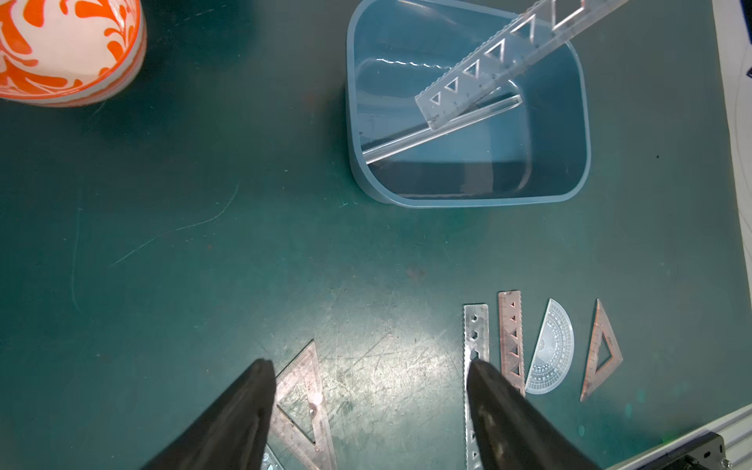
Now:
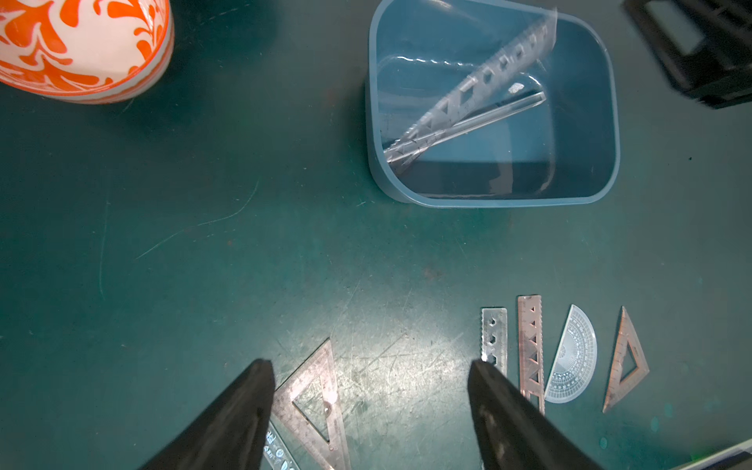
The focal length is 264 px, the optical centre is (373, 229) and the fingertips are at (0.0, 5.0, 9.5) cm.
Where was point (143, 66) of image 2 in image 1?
[114, 67]
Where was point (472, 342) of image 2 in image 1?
[455, 338]
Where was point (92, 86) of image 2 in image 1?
[60, 88]
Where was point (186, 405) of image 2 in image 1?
[166, 414]
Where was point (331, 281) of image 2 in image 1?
[314, 283]
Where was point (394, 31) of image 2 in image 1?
[372, 33]
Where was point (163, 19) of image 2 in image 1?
[134, 19]
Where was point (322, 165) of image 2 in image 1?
[303, 168]
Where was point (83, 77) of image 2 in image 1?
[50, 79]
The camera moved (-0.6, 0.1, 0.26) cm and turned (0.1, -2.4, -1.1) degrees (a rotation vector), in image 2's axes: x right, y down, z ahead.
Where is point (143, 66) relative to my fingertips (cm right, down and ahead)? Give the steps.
In image 1: (114, 67)
Lens distortion: small
Without the rotation = (114, 67) rotated by (-0.1, 2.4, 1.1) degrees = (138, 69)
Shift in x = 138 - 143 = -5 px, too small to triangulate
Depth by eye: about 16.2 cm
Right of the camera: about -14.2 cm
Down from the camera: about -9.4 cm
From the fingertips = (right, down, depth) - fingertips = (-14.2, -9.4, 16.2) - (0.0, 5.0, 9.5) = (-14.2, -14.4, 6.7) cm
Would closing now pinch that exact spot? no
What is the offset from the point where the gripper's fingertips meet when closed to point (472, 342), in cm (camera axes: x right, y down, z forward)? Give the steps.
In image 1: (455, 338)
Lens distortion: small
Without the rotation = (455, 338) rotated by (-0.1, 2.4, 1.1) degrees = (465, 342)
Shift in x = 465 - 472 = -7 px, too small to triangulate
Depth by eye: about 27.2 cm
Right of the camera: about 10.2 cm
Down from the camera: about 10.9 cm
From the fingertips = (right, down, depth) - fingertips = (10.2, 10.9, 27.2) - (0.0, 5.0, 9.5) = (10.2, 5.9, 17.7) cm
Would closing now pinch that exact spot? no
